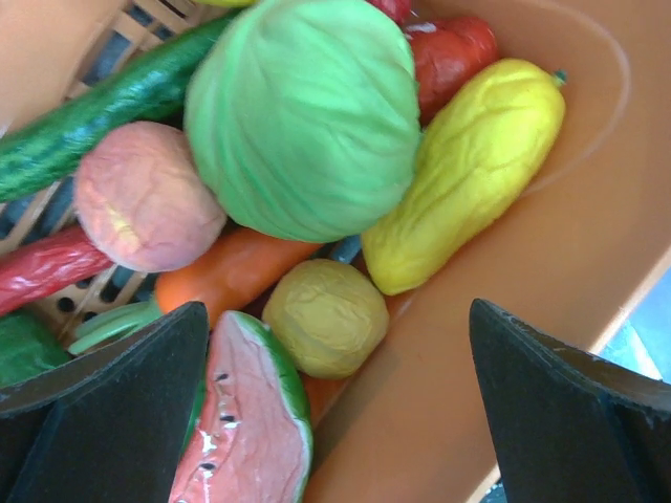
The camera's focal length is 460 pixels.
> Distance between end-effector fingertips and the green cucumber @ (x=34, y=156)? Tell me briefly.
Measured at the fingertips, my distance to the green cucumber @ (x=34, y=156) is 16 centimeters.
